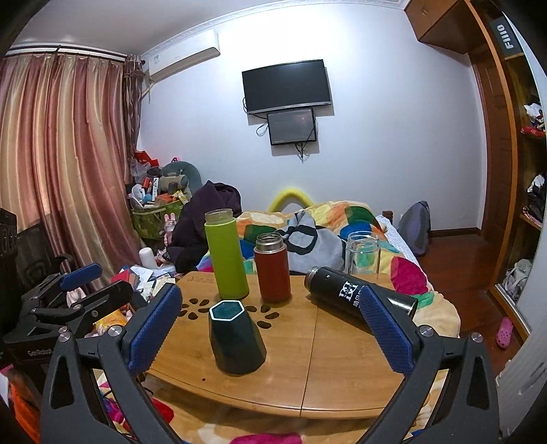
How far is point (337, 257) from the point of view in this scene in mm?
618

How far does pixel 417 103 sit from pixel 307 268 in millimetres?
1913

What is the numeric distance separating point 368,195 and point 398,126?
713mm

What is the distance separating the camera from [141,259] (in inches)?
40.53

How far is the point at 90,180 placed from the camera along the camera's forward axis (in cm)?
136.7

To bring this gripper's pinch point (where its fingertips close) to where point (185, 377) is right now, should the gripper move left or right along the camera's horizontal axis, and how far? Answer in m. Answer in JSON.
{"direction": "left", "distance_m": 0.117}

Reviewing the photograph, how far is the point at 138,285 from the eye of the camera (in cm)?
81.8

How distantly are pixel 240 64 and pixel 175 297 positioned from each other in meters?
2.162

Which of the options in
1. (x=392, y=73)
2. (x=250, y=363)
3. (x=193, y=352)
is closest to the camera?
(x=250, y=363)

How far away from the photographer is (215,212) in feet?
1.249

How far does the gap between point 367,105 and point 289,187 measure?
106.3 cm

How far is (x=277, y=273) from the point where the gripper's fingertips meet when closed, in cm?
24.9

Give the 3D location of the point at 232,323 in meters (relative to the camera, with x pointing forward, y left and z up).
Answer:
(0.224, 0.042, -0.111)

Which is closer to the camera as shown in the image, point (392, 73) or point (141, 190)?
point (392, 73)

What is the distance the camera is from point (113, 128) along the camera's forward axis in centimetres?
157.4

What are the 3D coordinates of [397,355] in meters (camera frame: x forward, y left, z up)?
(0.065, -0.054, -0.055)

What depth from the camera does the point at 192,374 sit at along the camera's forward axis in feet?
0.752

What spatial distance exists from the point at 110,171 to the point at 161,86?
111.3 cm

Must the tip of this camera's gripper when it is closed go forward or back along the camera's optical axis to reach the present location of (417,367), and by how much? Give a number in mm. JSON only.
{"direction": "back", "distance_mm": 83}

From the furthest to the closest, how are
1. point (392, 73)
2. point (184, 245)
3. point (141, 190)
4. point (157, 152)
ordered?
1. point (157, 152)
2. point (141, 190)
3. point (392, 73)
4. point (184, 245)

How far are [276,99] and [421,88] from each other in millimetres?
1415

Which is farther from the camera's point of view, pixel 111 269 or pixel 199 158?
pixel 199 158

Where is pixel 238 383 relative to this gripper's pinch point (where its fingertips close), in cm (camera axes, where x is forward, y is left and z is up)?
(8.6, 4.0, -16.6)

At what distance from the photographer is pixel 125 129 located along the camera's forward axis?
5.759ft

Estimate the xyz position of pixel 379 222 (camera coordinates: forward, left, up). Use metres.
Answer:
(1.093, -0.635, 0.027)

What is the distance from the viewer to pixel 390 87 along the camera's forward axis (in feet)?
4.416

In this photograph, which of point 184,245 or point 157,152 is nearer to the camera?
point 184,245
